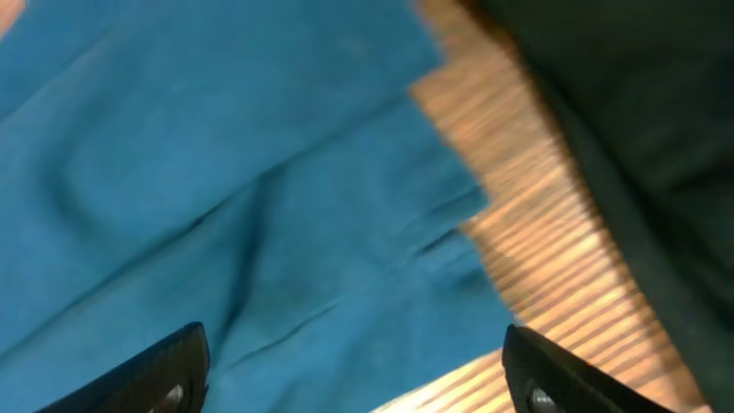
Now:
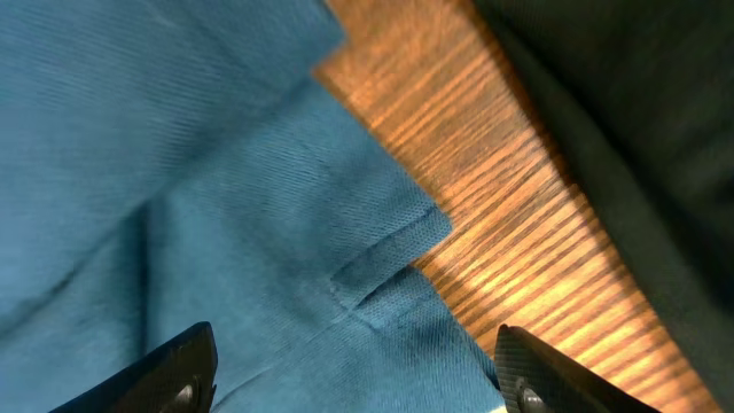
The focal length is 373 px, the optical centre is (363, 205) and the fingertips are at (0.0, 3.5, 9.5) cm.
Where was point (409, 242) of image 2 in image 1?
[458, 210]
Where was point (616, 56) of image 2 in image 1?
[609, 94]
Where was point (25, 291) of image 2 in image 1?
[168, 224]
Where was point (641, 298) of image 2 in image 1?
[626, 271]
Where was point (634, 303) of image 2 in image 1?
[620, 273]
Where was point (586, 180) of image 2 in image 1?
[589, 177]
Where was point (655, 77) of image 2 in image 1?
[633, 110]
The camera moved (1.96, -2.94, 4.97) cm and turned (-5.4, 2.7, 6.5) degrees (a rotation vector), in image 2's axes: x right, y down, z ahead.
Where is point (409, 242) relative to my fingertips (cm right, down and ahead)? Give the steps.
In image 1: (458, 210)
Lens distortion: small
Corrected for the turn = (458, 210) rotated by (5.4, -2.7, -6.5) degrees = (438, 165)
Shift in y = 165 − 242 = -77 px
Pixels from centre = 165 − 205 = -40 px
Depth = (focal length × move down − pixels from centre × move ahead) ÷ shift = (373 × (-2.94) − (-40) × 4.97) ÷ (-77) = (-1096.62 − (-198.8)) ÷ (-77) = -897.82 ÷ (-77) = 11.7 cm
Right of the camera = (x − centre x) × depth ÷ focal length = (409 − 363) × 11.7 ÷ 373 = 1.4 cm
Down from the camera = (y − centre y) × depth ÷ focal length = (242 − 205) × 11.7 ÷ 373 = 1.2 cm
From the fingertips = (right, down, depth) − fingertips = (1.4, 1.2, 11.7) − (0.0, 3.5, 9.5) = (1.4, -2.3, 2.2) cm
Would the fingertips close on that exact spot? no
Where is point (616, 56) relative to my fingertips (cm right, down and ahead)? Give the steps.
In image 1: (609, 94)
Lens distortion: small
Corrected for the turn = (609, 94) rotated by (5.4, -2.7, -6.5) degrees = (577, 32)
Shift in x = 577 − 616 = -39 px
Pixels from centre = 577 − 363 = 214 px
Depth = (focal length × move right − pixels from centre × move ahead) ÷ shift = (373 × 1.96 − 214 × 4.97) ÷ (-39) = (731.08 − 1063.58) ÷ (-39) = -332.5 ÷ (-39) = 8.5 cm
Right of the camera = (x − centre x) × depth ÷ focal length = (616 − 363) × 8.5 ÷ 373 = 5.8 cm
Down from the camera = (y − centre y) × depth ÷ focal length = (56 − 205) × 8.5 ÷ 373 = -3.4 cm
From the fingertips = (right, down, depth) − fingertips = (5.8, -3.4, 8.5) − (0.0, 3.5, 9.5) = (5.8, -6.9, -1.0) cm
Would the fingertips close on that exact spot? no
